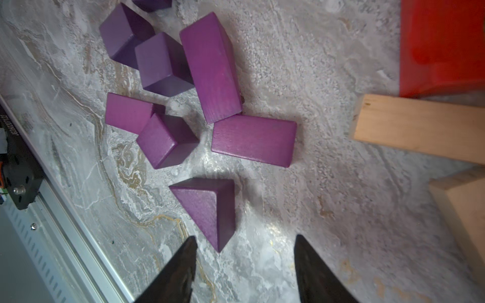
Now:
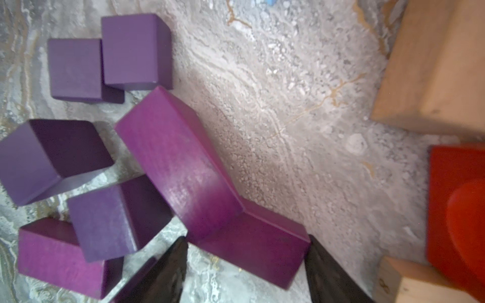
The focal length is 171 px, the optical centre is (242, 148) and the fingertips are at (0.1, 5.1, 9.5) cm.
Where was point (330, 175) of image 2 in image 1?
[312, 34]
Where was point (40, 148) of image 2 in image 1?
[128, 24]
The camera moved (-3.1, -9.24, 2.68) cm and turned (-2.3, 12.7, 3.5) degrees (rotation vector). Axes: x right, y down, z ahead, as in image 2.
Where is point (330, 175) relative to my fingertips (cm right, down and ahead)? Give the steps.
Same point in image 1: (312, 34)
Lens distortion: small
Without the rotation = (312, 34) rotated by (2.3, -12.7, -3.5) degrees = (265, 28)
Parallax in y = 28 - 175 = -147 px
Pixels from centre = 28 - 148 = -120 px
Depth = (focal length · move down - pixels from centre · move ahead) / parallax = (171 · (-9.24) - (-120) · 2.68) / (-147) = (-1580.04 - (-321.6)) / (-147) = -1258.44 / (-147) = 8.6 cm
Right of the camera = (x - centre x) · depth / focal length = (330 - 242) · 8.6 / 171 = 4.4 cm
Down from the camera = (y - centre y) · depth / focal length = (175 - 148) · 8.6 / 171 = 1.4 cm
From the fingertips = (right, down, depth) - fingertips = (4.4, 1.4, 8.6) - (0.1, 5.1, 9.5) = (4.3, -3.7, -0.9) cm
Would the fingertips close on that exact spot? no
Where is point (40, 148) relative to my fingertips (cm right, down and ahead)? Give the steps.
Same point in image 1: (128, 24)
Lens distortion: small, but non-square pixels can throw off triangulation
Depth by eye ≈ 7.7 cm
Right of the camera = (x - centre x) · depth / focal length = (40 - 242) · 7.7 / 171 = -9.1 cm
Down from the camera = (y - centre y) · depth / focal length = (148 - 148) · 7.7 / 171 = 0.0 cm
From the fingertips = (right, down, depth) - fingertips = (-9.1, 0.0, 7.7) - (0.1, 5.1, 9.5) = (-9.2, -5.1, -1.8) cm
Would the fingertips close on that exact spot? no
